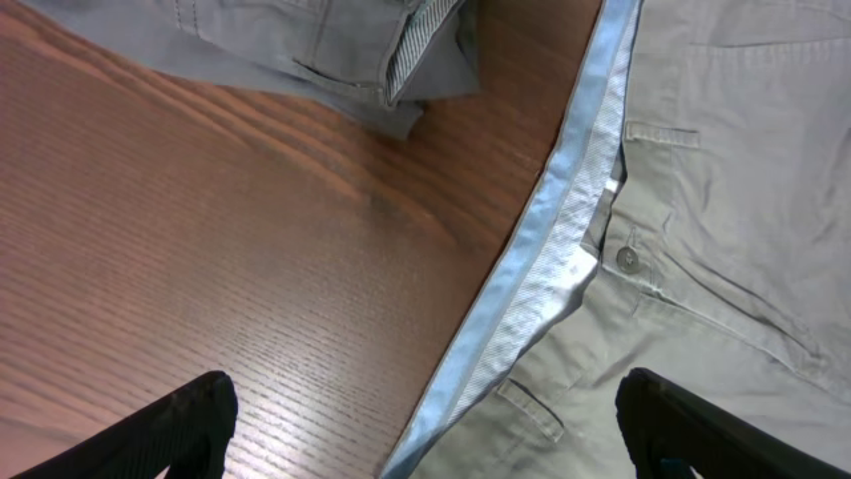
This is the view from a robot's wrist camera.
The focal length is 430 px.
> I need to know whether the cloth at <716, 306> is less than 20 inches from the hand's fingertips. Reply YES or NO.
YES
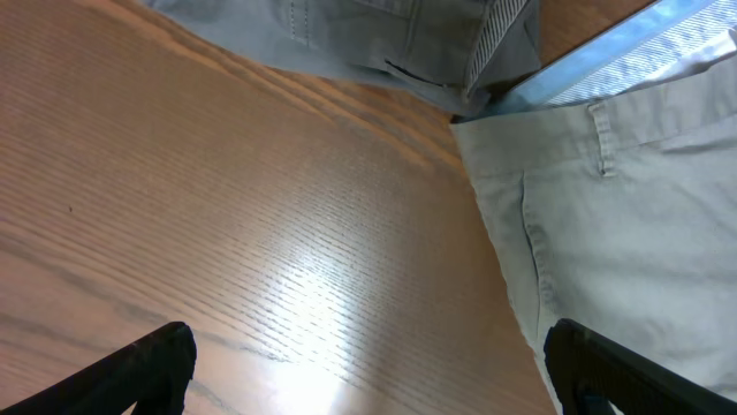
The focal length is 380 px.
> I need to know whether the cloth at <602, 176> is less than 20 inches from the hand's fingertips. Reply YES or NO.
YES
